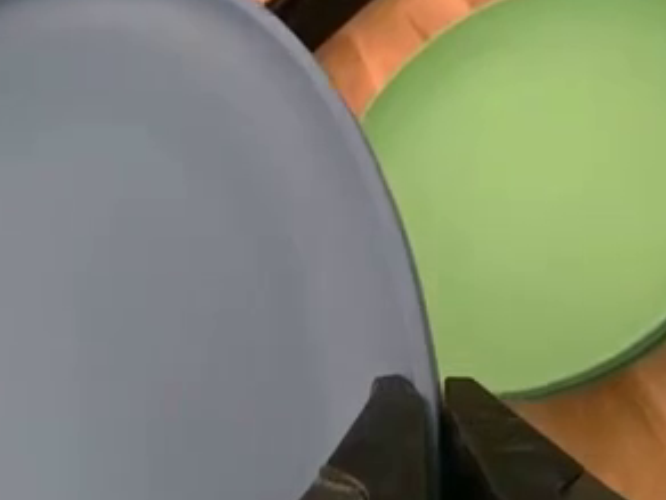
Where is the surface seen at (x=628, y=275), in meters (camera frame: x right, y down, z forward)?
(0.150, 0.013, 0.366)

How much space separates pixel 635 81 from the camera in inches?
16.10

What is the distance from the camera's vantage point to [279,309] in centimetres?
14.2

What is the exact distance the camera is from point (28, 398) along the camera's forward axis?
0.170 metres

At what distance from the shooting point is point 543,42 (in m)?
0.454

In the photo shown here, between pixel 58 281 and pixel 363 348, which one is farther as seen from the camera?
pixel 58 281

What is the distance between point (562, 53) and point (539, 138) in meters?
0.053

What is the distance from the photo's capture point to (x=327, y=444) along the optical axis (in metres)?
0.125

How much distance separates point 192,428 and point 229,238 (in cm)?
3.9

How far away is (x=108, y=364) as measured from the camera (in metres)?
0.162

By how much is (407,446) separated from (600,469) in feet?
1.094

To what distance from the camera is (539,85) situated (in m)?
0.455

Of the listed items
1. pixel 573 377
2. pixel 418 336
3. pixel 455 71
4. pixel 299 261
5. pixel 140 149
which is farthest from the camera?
pixel 455 71

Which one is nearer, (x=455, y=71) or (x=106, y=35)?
(x=106, y=35)

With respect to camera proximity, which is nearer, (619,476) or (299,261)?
(299,261)

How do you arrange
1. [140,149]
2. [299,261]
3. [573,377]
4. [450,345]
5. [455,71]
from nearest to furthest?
[299,261] < [140,149] < [573,377] < [450,345] < [455,71]

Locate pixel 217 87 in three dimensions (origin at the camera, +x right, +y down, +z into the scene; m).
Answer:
(-0.024, -0.034, 0.160)

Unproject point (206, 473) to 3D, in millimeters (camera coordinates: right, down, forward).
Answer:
(-24, 43, 141)

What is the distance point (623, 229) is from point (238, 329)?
0.957 ft

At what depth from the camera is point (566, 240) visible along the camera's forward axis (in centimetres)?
40.2

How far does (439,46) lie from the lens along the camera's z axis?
490mm

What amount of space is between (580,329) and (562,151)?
11.8 centimetres

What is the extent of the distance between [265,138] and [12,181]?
0.076 meters
